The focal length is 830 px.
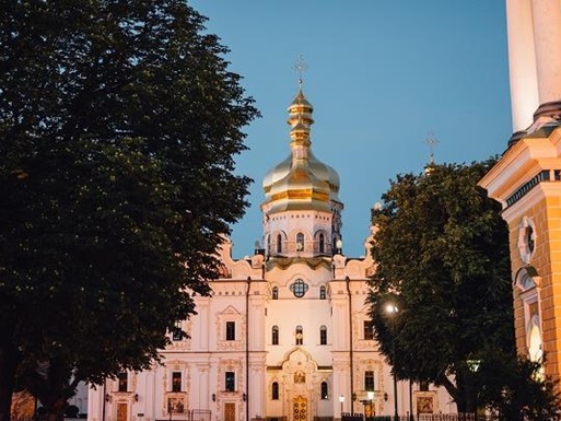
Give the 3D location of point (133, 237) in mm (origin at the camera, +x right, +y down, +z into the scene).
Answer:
(-3004, 560, 17055)

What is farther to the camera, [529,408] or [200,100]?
[200,100]

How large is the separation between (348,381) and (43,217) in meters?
43.8

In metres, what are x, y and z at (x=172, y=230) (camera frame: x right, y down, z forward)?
(-2.57, 0.47, 19.80)

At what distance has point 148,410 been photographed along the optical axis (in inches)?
2261

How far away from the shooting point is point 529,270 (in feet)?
53.9

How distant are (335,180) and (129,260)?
177 feet

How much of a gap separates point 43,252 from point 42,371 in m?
38.3

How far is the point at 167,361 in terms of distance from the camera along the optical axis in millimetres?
58454

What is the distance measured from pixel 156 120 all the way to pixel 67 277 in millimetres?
4980

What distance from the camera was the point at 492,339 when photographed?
27.0 meters

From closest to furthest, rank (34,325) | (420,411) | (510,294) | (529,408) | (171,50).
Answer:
(529,408), (34,325), (171,50), (510,294), (420,411)

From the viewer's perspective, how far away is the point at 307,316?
6196 cm

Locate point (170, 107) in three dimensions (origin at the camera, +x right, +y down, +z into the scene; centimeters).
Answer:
(-262, -244, 1977)

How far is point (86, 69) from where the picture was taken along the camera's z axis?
19931 millimetres

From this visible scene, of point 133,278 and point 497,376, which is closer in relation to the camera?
point 497,376

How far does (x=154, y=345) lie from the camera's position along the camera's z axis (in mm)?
21660

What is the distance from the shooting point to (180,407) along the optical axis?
190 ft

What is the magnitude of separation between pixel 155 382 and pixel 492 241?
115ft

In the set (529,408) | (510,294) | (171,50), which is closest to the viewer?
(529,408)

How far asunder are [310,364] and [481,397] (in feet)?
149

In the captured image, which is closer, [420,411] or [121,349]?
[121,349]

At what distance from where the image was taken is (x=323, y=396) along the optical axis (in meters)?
59.5
